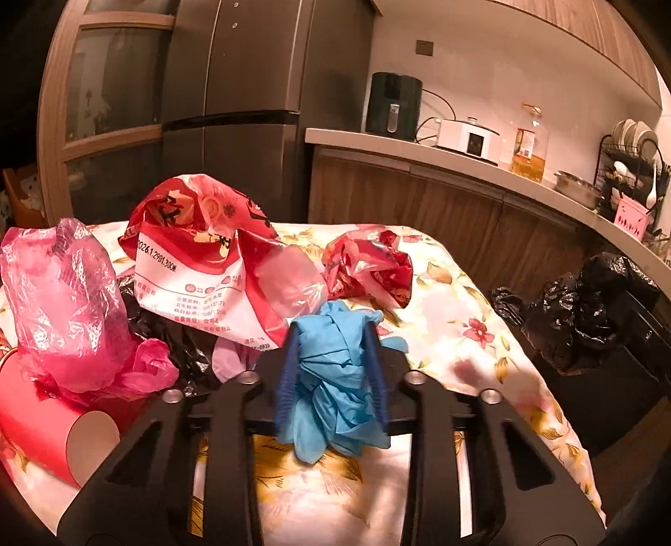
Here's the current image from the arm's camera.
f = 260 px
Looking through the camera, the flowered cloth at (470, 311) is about twenty-six centimetres away.
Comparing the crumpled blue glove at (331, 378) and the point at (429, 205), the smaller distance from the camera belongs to the crumpled blue glove at (331, 378).
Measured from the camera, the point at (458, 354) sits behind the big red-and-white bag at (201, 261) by six centimetres.
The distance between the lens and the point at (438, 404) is six centimetres.
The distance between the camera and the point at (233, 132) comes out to seventy centimetres.
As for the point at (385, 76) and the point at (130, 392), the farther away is the point at (385, 76).
